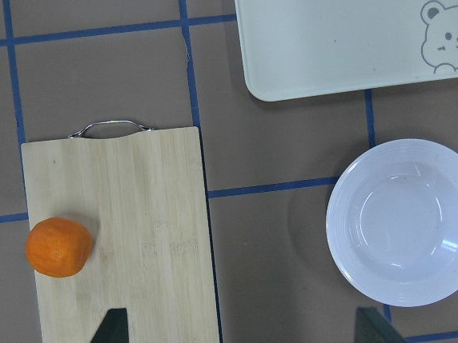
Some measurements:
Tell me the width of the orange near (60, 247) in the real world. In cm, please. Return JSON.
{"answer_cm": 7.5}
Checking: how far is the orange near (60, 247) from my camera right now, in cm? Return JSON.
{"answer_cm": 43.9}
